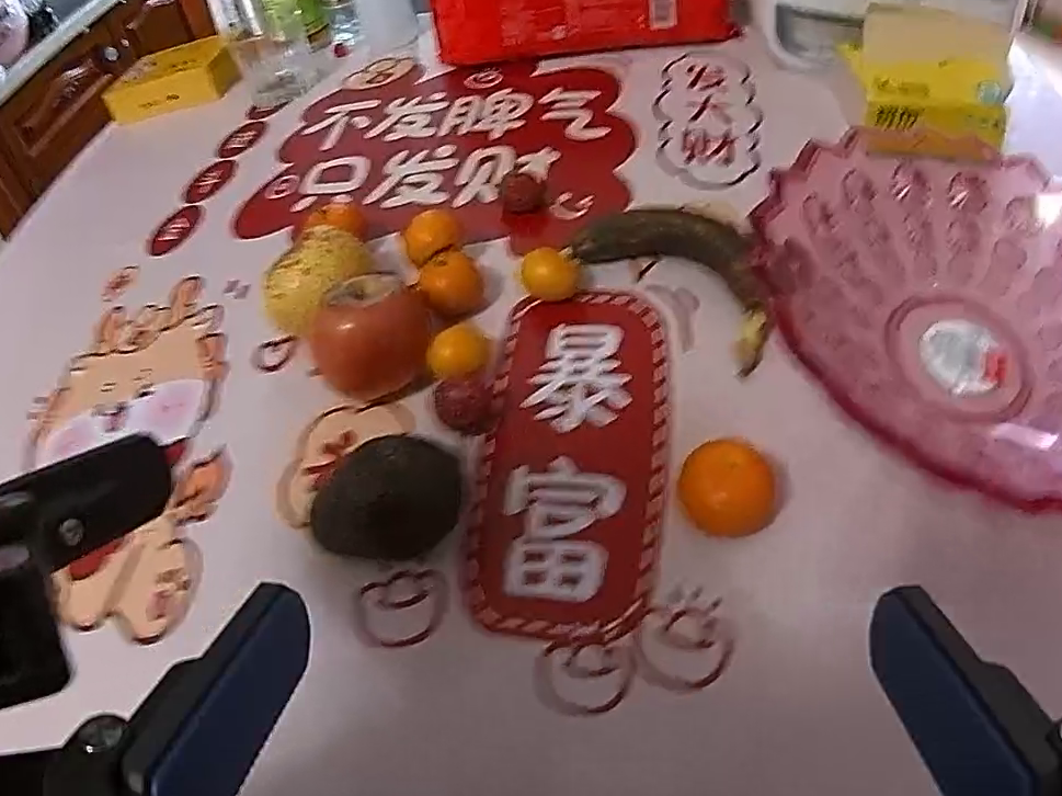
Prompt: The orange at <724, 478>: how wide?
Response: 44 mm

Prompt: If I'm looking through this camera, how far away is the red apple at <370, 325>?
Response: 332 mm

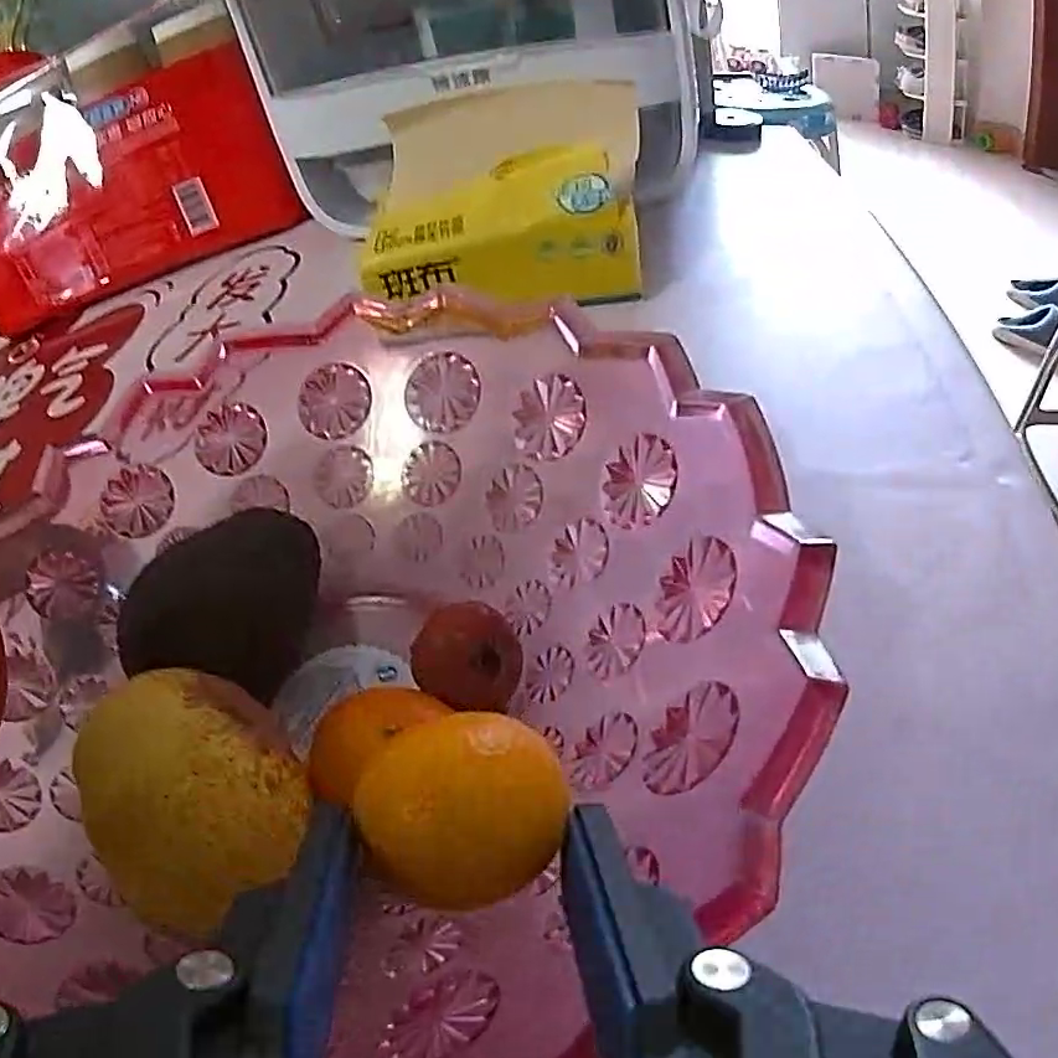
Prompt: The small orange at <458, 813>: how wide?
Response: 32 mm

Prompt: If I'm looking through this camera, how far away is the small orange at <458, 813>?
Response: 109 mm

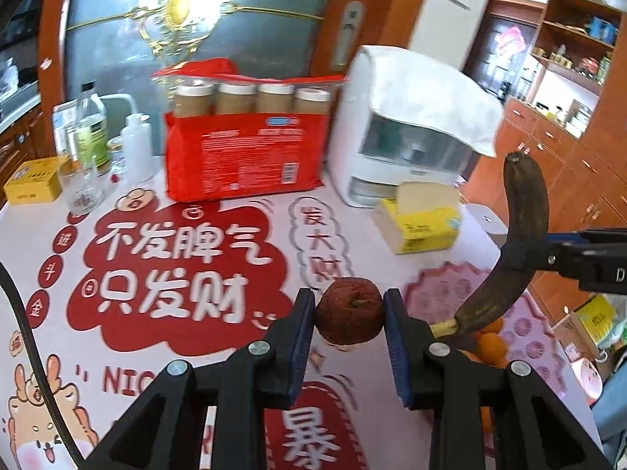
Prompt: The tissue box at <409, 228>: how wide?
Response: 160 mm

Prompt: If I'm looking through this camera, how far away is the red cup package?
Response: 387 mm

